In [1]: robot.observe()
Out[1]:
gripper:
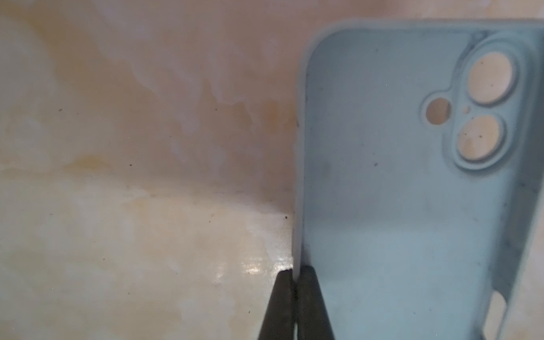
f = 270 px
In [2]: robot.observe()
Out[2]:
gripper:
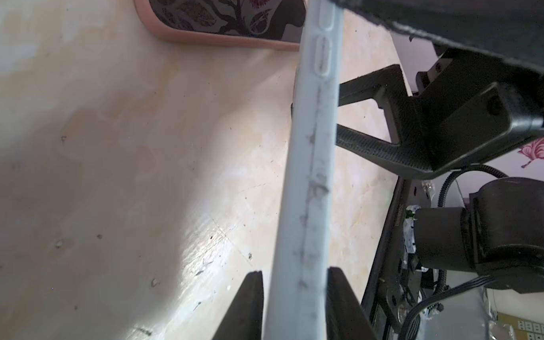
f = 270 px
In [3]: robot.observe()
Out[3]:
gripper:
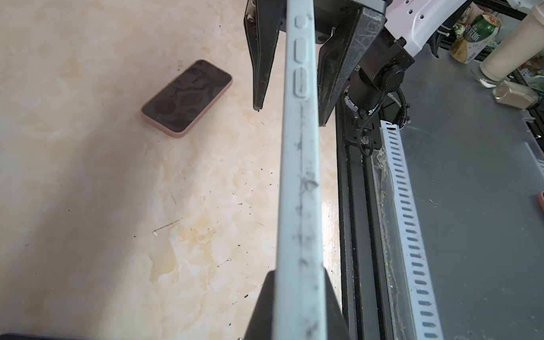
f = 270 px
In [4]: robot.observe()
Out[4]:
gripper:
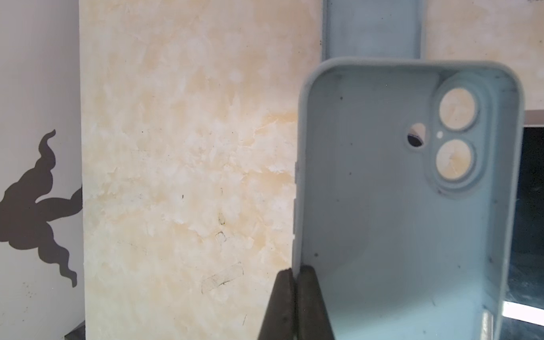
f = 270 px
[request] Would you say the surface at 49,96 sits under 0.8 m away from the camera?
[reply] yes
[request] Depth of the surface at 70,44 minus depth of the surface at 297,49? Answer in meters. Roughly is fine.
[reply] 0.24 m
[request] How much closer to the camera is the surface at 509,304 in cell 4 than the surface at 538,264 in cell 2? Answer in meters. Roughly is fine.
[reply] 0.05 m
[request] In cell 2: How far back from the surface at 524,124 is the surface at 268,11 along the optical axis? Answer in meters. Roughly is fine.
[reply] 0.10 m
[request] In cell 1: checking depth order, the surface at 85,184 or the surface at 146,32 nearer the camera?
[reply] the surface at 146,32
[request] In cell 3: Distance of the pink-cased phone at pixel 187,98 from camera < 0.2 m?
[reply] no
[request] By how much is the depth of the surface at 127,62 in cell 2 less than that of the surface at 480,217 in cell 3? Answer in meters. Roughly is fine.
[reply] 0.31 m
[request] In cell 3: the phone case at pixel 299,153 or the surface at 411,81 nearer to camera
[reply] the phone case at pixel 299,153
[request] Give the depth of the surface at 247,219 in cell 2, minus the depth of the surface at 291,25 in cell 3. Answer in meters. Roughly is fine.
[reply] 0.08 m
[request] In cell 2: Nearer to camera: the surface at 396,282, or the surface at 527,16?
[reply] the surface at 527,16
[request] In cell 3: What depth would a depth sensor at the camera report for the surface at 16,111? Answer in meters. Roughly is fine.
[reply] 0.37 m
